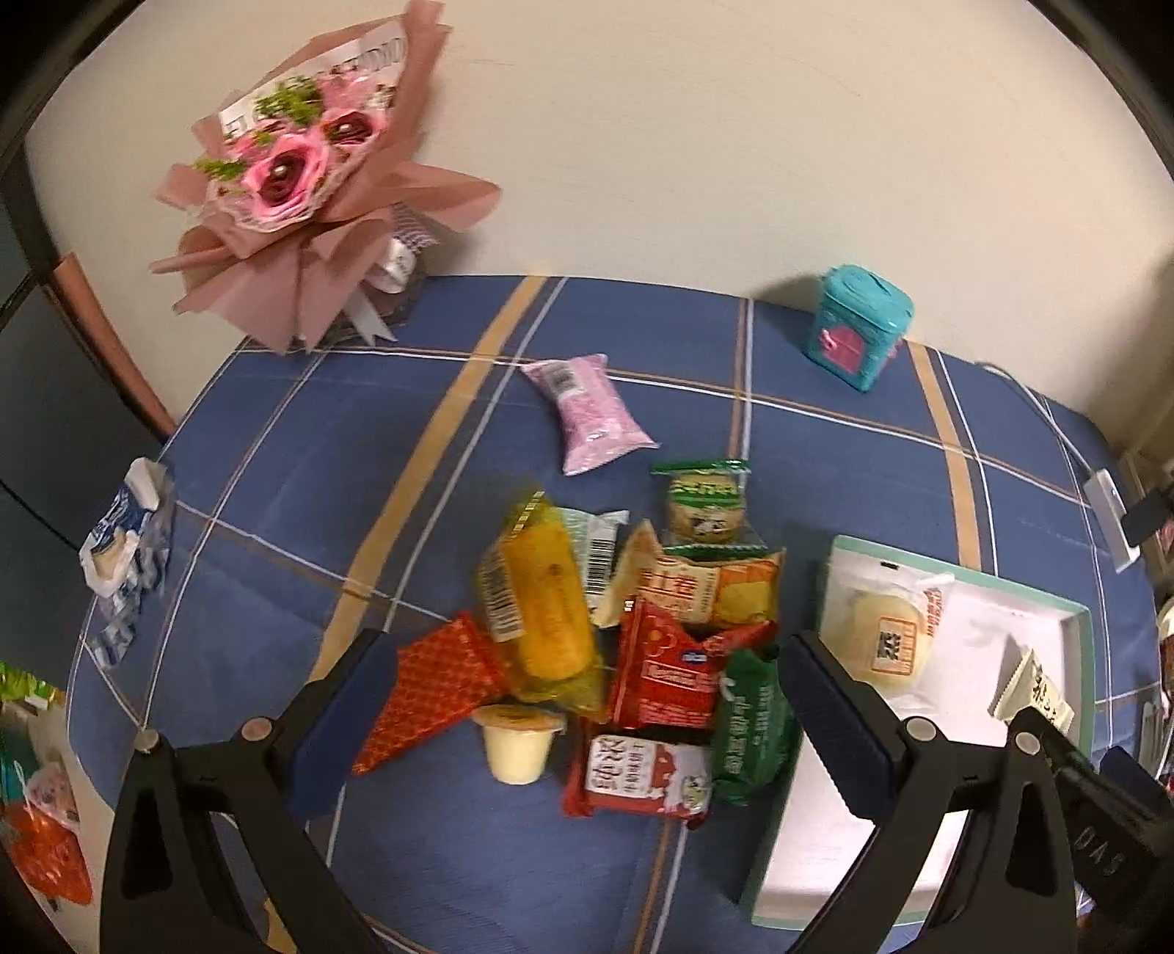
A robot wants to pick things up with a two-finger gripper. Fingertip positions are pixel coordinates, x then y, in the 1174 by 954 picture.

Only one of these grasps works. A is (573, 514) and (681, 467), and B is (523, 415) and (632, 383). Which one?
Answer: B

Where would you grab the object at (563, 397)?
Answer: [[542, 423], [625, 398]]

